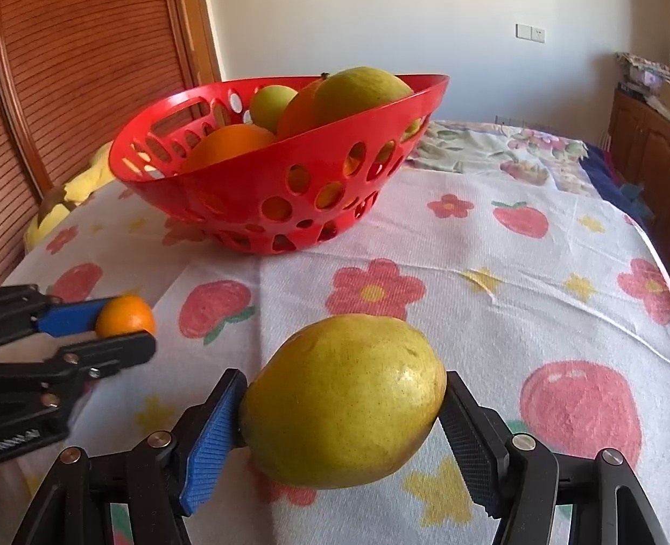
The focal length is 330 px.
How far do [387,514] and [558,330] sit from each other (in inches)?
5.20

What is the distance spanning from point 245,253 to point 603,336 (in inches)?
9.50

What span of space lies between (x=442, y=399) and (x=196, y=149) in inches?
7.94

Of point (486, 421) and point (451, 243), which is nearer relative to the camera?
point (486, 421)

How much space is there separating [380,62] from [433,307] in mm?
1964

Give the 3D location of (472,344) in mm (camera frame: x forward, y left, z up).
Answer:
(155, -70, -36)

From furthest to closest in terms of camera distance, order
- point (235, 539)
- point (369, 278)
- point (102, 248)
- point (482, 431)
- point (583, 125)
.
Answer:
point (583, 125)
point (102, 248)
point (369, 278)
point (235, 539)
point (482, 431)

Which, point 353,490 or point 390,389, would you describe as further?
point 353,490

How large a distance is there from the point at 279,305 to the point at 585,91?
7.148 feet

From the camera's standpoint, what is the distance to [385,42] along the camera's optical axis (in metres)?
1.568

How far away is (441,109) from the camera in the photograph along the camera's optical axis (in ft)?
5.783

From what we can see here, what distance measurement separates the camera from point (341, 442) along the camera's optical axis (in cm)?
8.0

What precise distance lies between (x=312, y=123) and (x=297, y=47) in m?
1.997

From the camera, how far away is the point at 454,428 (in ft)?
0.295

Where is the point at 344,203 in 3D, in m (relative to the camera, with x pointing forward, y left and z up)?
(0.183, -0.005, 0.038)

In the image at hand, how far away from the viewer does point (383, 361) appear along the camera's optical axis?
89 mm

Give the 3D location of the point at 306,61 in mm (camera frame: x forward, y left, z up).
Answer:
(1767, 183, 1325)

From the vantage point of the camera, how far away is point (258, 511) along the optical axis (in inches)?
4.15

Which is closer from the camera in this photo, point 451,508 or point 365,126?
point 451,508

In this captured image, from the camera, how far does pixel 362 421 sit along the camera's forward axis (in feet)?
0.267

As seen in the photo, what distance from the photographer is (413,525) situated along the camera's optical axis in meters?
0.097

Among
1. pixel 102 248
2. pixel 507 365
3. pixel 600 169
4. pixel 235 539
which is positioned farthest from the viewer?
pixel 600 169

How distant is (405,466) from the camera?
11.6 centimetres
